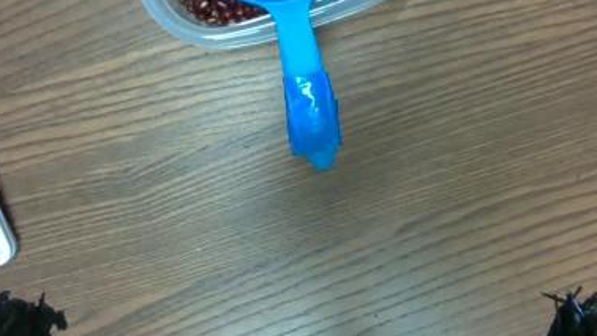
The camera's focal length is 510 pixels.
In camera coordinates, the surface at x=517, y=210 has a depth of 353 millimeters.
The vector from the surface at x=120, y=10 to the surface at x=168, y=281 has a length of 188 millimeters.
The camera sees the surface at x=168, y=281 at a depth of 365 millimeters.
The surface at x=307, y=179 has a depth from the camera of 351 millimeters.
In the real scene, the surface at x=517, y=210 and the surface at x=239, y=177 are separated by 193 millimeters, point to point.
